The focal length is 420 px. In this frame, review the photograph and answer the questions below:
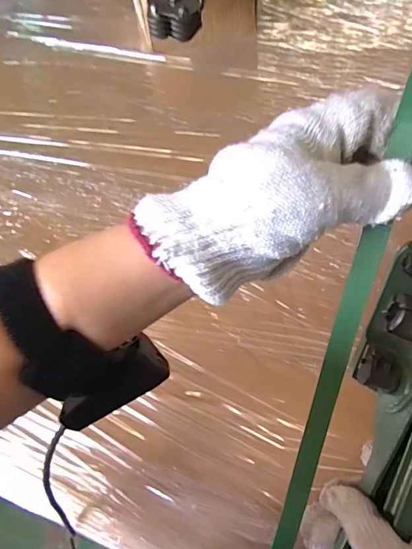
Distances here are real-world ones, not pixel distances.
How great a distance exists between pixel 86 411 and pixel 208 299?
0.114 m

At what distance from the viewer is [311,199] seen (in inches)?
7.94

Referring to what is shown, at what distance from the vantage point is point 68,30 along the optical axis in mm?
853

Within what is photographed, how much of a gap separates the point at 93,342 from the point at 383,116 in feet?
0.625

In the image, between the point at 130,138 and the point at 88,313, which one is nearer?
the point at 88,313

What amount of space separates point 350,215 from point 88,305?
139 millimetres

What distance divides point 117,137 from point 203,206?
52.1cm

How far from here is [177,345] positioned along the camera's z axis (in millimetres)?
463

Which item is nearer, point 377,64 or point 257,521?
point 257,521

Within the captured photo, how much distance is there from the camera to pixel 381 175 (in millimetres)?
218

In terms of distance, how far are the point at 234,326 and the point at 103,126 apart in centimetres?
39.7

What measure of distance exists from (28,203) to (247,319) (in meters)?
0.342

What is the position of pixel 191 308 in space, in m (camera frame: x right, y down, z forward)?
(-0.015, 0.041, 0.484)

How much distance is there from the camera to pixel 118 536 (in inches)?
14.59

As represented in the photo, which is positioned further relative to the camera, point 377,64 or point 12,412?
point 377,64

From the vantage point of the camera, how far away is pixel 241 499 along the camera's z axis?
0.382m

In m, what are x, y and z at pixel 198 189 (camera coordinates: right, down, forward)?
(-0.003, -0.041, 0.215)

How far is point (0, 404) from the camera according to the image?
21.8 centimetres

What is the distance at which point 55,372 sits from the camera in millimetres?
221

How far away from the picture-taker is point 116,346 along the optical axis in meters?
0.239

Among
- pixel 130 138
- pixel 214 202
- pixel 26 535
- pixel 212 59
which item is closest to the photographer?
pixel 214 202

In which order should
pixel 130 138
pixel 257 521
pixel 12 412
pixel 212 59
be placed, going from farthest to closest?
pixel 212 59 > pixel 130 138 > pixel 257 521 > pixel 12 412

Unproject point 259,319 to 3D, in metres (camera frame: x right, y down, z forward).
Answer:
(0.063, 0.053, 0.475)
